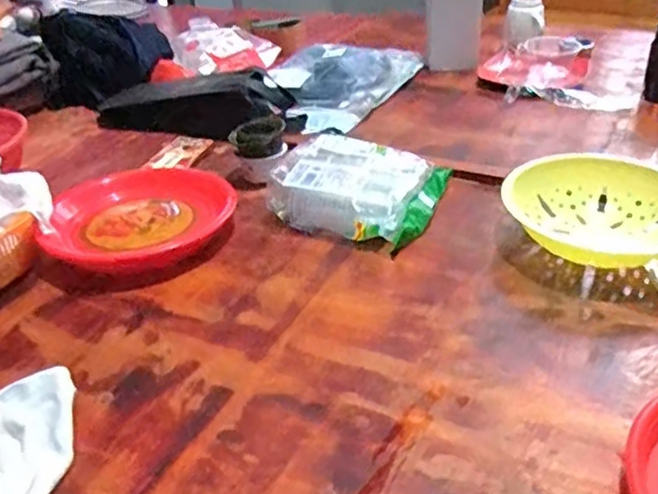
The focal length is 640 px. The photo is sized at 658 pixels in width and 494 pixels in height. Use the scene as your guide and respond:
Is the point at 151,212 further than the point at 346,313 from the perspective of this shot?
Yes

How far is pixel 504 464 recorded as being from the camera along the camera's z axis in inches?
21.83

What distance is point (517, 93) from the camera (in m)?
1.175

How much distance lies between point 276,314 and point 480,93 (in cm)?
74.4

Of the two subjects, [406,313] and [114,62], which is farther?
[114,62]

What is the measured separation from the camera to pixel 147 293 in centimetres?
79.4

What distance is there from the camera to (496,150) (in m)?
1.032

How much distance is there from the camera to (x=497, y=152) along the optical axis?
1023mm

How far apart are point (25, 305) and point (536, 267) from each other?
625mm

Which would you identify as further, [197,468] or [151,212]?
[151,212]

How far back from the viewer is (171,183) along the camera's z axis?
0.991 meters

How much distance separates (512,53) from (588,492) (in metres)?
0.992

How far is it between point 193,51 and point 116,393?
34.43 inches

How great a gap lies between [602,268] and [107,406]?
1.922 feet

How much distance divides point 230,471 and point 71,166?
2.405 ft

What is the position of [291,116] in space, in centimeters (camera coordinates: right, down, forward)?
(-6.7, -23.8, 116.9)

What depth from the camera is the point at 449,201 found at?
0.935 m

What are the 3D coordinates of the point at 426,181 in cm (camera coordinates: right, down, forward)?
(14.1, -9.5, 91.5)

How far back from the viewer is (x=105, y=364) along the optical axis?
0.700 metres

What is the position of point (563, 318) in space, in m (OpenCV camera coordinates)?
(0.265, 0.081, 0.708)

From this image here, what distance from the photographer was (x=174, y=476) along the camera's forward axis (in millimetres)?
572

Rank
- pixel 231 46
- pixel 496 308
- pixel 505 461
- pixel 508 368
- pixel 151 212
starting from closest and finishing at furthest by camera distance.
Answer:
pixel 505 461 < pixel 508 368 < pixel 496 308 < pixel 151 212 < pixel 231 46

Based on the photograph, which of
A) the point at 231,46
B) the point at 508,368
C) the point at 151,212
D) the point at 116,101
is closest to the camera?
the point at 508,368
